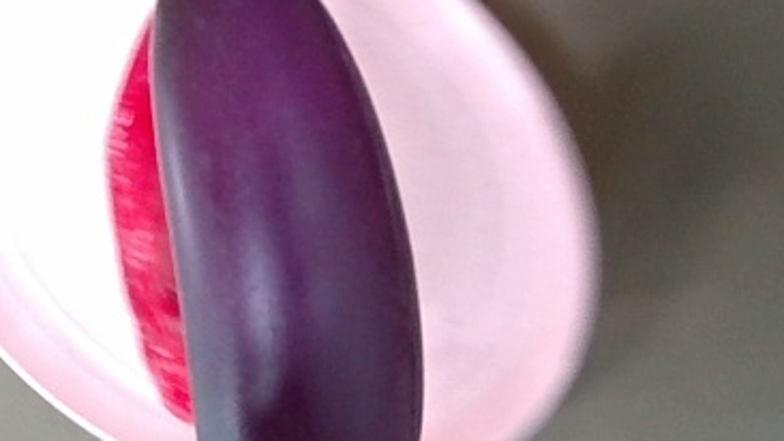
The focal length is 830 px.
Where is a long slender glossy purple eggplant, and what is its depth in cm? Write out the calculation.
Pixel: (279, 187)
Edge pixels: (184, 326), (417, 308)
Apparent size = sqrt((417 - 184)^2 + (326 - 308)^2) = 234 px
Actual size ≈ 3.7 cm
Depth = focal length * actual size / apparent size = 830 * 3.7 / 234 = 13.1 cm
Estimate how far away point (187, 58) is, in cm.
12.3
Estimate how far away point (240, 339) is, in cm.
12.4
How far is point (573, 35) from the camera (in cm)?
19.5
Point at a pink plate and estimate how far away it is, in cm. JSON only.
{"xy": [22, 20], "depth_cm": 21.9}
